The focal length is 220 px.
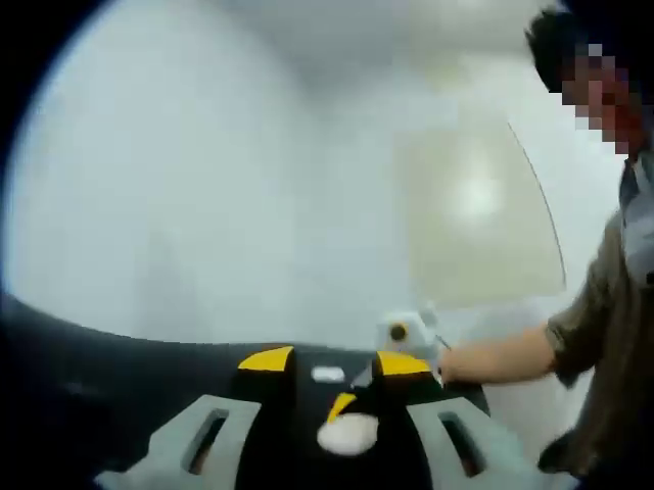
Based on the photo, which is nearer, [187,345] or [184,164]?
[187,345]

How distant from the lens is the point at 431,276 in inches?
26.89

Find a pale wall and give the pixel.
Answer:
(204, 184)

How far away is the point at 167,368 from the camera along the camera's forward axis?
0.243 m

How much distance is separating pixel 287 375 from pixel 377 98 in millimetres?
1236

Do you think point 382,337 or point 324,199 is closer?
point 382,337

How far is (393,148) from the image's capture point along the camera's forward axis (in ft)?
2.750

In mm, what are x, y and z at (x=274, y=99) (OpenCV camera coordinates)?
(-319, -798, 897)

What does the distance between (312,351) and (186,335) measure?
1.362 ft

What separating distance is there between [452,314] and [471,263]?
0.602 ft

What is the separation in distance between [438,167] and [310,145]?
684 millimetres

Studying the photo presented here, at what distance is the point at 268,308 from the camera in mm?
793

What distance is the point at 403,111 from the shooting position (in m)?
0.849

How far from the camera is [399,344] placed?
0.848 ft

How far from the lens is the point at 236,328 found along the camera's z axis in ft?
2.151

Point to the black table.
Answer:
[123, 368]

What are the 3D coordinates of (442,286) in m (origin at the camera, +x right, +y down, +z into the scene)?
(0.362, 0.117, 0.657)

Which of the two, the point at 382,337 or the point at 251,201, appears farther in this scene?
the point at 251,201

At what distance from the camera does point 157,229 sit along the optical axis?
0.457 meters
